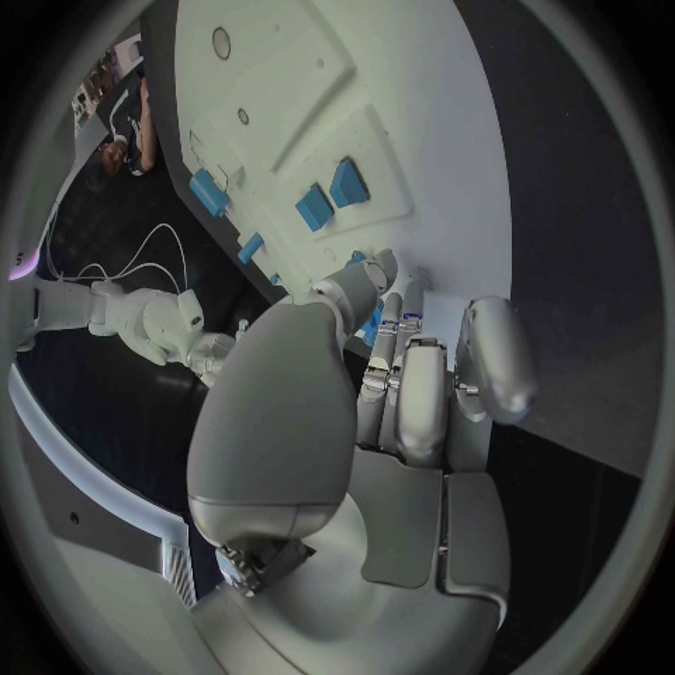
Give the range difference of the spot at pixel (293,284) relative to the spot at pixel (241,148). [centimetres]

17.2

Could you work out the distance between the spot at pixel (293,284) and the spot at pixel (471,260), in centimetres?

26.2

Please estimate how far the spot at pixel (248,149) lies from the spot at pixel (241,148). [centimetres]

1.4

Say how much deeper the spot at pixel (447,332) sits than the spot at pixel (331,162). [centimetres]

6.0

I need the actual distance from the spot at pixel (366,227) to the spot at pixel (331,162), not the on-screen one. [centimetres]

4.7

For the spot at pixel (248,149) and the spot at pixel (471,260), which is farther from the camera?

spot at pixel (248,149)

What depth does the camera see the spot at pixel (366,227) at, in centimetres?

13.2

